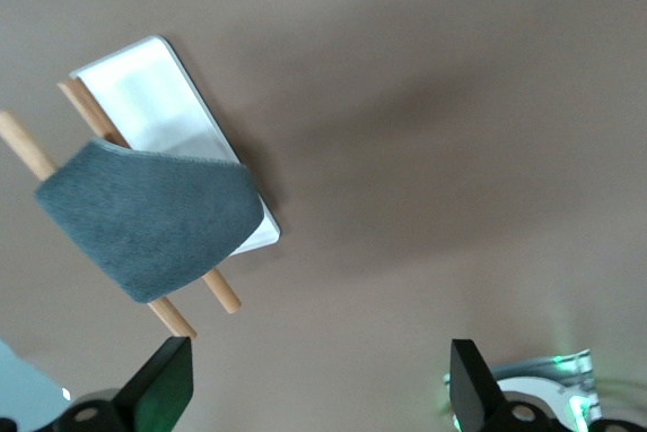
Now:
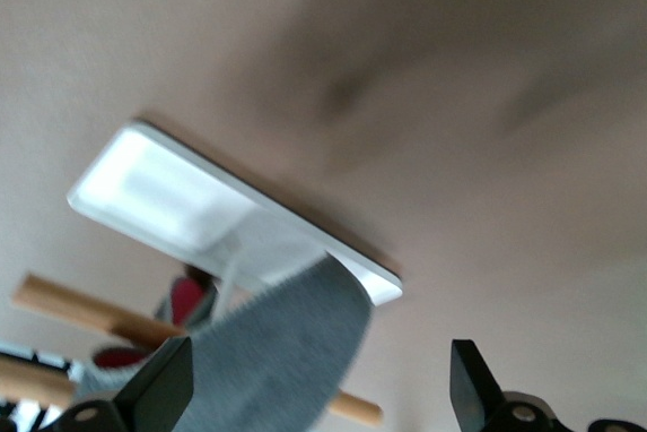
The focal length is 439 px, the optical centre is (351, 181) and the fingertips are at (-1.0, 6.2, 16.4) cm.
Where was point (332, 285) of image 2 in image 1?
[247, 182]
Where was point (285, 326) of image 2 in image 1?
[209, 189]
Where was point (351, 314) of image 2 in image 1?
[251, 210]
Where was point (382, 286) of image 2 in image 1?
[266, 230]
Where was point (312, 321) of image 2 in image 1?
[226, 197]
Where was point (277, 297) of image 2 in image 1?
[212, 167]
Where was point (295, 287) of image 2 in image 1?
[225, 168]
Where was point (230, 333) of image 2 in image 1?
[178, 170]
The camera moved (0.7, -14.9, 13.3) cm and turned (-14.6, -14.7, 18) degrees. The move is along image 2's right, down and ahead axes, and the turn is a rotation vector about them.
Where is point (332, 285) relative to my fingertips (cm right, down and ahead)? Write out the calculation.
Same point in image 1: (247, 182)
Lens distortion: small
With the camera's turn undone = (247, 182) rotated by (14.6, 14.7, -18) degrees = (347, 85)
Disparity in y = 85 − 285 = -200 px
Pixels from centre = 85 − 181 = -96 px
Depth = (focal length × move down − pixels from centre × move ahead) ÷ disparity = (439 × (-14.9) − (-96) × 13.3) ÷ (-200) = (-6541.1 − (-1276.8)) ÷ (-200) = -5264.3 ÷ (-200) = 26.3 cm
Right of the camera = (x − centre x) × depth ÷ focal length = (332 − 351) × 26.3 ÷ 439 = -1.1 cm
Down from the camera = (y − centre y) × depth ÷ focal length = (285 − 181) × 26.3 ÷ 439 = 6.2 cm
Offset = (right, down, depth) − fingertips = (-1.1, 6.2, 26.3) − (-1.0, 6.2, 16.4) = (-0.1, 0.0, 9.9) cm
Would closing now pinch that exact spot? no
